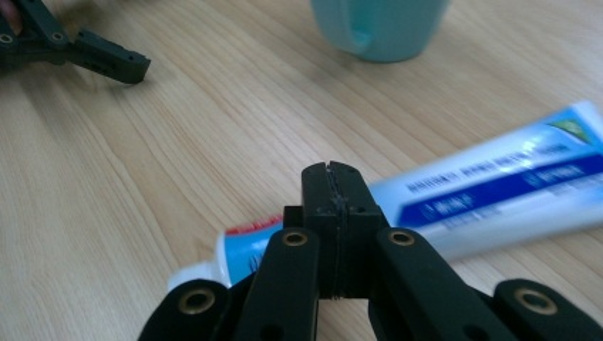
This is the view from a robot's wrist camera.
> What's the 3D distance the tube at 491,192 to the mug at 381,27?
9.4 cm
> Tell me how far it is between pixel 154,66 and pixel 155,14.
5.7 cm
> Between the mug at 381,27 and the tube at 491,192, which is at greater depth?
the mug
> Estimate the camera's range to pixel 391,249.
6.7 cm
> What's the depth of pixel 155,14 in this frame?
24.3 cm
> pixel 78,169 vs pixel 171,250, which is further away
pixel 78,169
> camera to pixel 485,44 distance pls
18.9 cm
> Pixel 154,66 is how far from the camera?
21.7 cm
